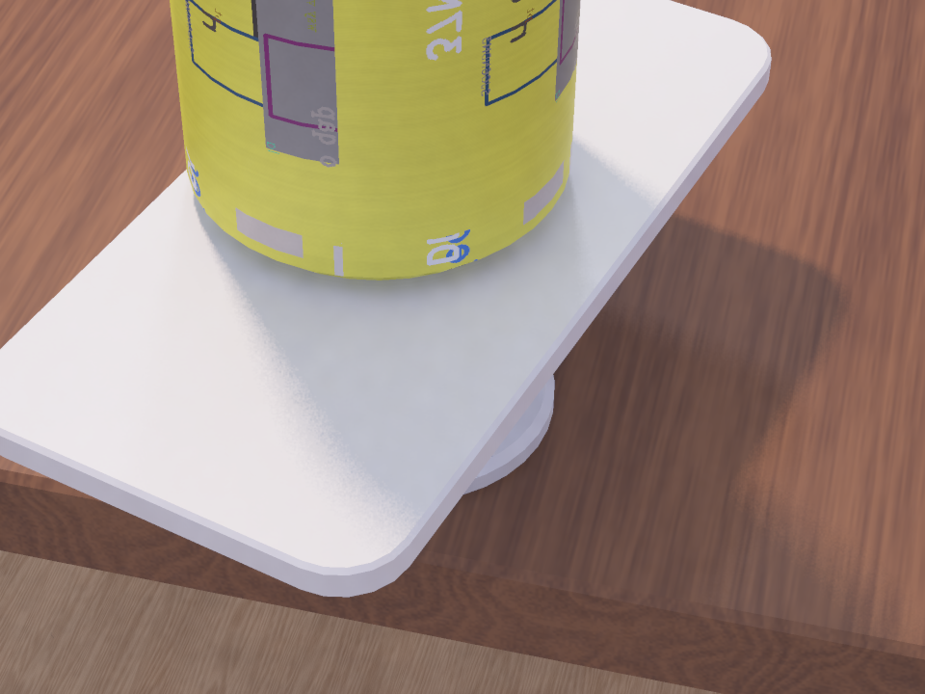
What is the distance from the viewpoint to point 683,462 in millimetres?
478

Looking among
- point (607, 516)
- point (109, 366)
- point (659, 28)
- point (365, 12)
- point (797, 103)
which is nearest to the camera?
point (365, 12)

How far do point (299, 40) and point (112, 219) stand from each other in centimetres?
16.6

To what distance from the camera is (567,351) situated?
0.425 m

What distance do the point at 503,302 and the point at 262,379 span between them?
0.053m

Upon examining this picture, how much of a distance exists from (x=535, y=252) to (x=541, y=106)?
0.120 ft

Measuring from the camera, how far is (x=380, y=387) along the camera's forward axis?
40.9 centimetres

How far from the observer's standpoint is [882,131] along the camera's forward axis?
56.8 cm

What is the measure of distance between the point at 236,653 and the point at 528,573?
1027 millimetres

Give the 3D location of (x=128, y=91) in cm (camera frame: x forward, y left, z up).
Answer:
(57.7, 9.2, 7.0)

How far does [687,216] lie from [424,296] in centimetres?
13.3

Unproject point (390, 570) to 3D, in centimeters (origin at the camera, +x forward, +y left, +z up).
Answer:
(38.0, 1.3, -4.0)

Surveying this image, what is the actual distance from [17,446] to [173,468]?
0.103 ft

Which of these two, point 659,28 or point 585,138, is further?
point 659,28

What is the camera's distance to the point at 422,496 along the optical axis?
388 mm

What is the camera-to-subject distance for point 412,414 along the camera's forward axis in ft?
1.323

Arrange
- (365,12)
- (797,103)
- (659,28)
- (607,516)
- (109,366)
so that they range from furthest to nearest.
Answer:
(797,103), (659,28), (607,516), (109,366), (365,12)

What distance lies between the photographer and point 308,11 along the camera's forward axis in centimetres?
38.0

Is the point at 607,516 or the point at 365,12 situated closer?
the point at 365,12

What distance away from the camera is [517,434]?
18.61 inches

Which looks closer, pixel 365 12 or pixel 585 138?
pixel 365 12

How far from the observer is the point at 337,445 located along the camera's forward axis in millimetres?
397

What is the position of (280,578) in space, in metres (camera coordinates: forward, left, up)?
(0.382, 0.033, -0.042)
